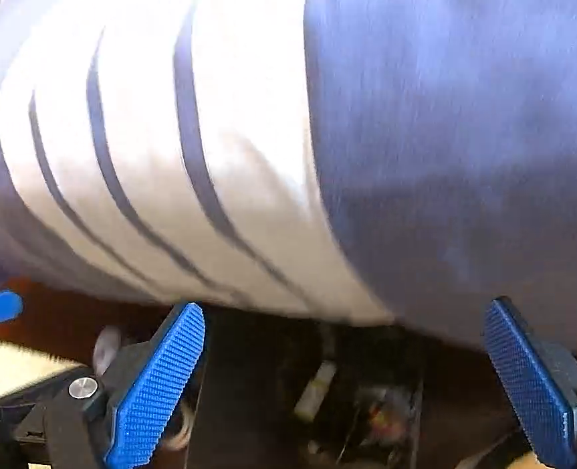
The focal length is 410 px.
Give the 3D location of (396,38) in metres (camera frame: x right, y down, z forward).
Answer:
(0.031, -0.058, 0.109)

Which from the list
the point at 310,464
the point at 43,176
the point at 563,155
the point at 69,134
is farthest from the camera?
the point at 310,464

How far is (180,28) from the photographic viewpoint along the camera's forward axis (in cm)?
13.9

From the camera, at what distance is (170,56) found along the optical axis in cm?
14.0

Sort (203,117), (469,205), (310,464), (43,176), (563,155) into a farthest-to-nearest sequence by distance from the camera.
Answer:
(310,464), (43,176), (203,117), (469,205), (563,155)

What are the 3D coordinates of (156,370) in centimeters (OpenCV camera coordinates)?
(-3.1, 3.2, 8.9)

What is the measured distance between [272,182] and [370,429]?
17.28 inches

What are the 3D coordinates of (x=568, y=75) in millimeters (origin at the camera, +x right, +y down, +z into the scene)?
(78, -44, 90)

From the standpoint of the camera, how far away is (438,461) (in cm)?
43.3

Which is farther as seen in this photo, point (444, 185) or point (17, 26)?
point (17, 26)

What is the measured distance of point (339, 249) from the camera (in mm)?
152

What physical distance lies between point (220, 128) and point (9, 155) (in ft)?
0.518

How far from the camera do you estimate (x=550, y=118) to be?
0.095 meters

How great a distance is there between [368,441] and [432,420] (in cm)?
8.4

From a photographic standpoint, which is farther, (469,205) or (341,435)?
(341,435)

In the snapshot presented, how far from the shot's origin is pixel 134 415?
0.076m

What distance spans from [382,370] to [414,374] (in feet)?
0.142

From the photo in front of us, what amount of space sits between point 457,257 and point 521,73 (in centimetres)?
6.6

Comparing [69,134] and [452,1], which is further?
[69,134]

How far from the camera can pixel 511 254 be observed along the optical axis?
12.4 centimetres

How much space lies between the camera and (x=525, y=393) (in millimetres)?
79

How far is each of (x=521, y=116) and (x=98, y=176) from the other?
0.568 feet

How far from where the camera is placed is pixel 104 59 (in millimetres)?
156
